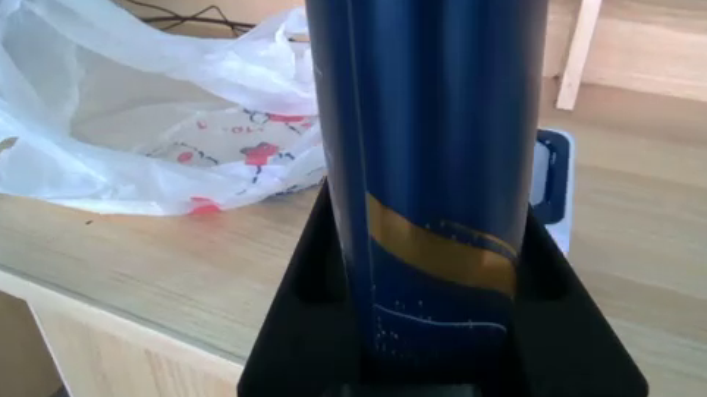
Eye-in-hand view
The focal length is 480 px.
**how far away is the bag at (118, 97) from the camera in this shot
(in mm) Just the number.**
486

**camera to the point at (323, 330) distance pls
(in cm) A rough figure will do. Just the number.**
8

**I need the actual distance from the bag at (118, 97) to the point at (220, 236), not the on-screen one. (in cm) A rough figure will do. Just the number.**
23

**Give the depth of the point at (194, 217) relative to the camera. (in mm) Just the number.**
379

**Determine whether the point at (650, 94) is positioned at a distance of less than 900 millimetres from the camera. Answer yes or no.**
yes

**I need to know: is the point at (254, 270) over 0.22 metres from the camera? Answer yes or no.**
yes

